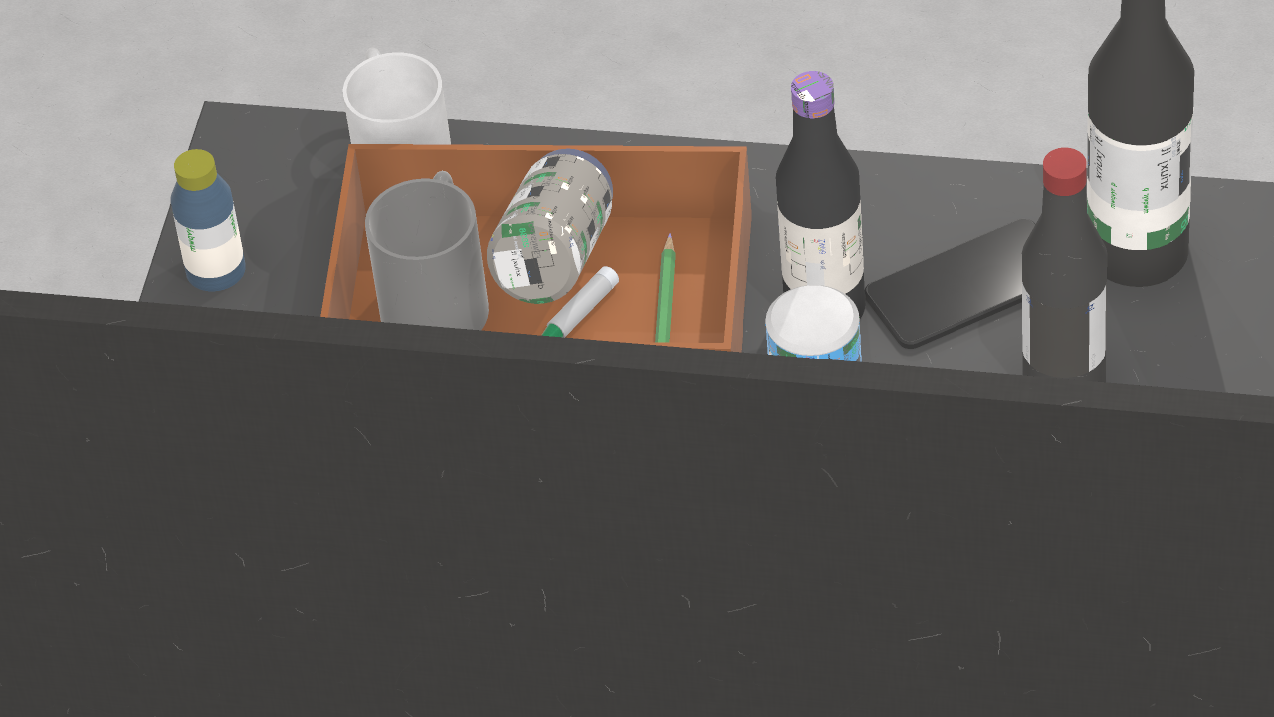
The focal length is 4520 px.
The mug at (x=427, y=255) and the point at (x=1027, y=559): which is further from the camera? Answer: mug at (x=427, y=255)
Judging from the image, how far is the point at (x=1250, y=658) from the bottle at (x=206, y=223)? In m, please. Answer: 0.97
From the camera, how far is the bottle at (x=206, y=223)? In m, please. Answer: 3.36
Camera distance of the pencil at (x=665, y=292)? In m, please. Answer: 3.36
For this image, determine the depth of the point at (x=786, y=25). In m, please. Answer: 4.63
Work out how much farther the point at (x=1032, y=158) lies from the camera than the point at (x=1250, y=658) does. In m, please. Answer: 1.74
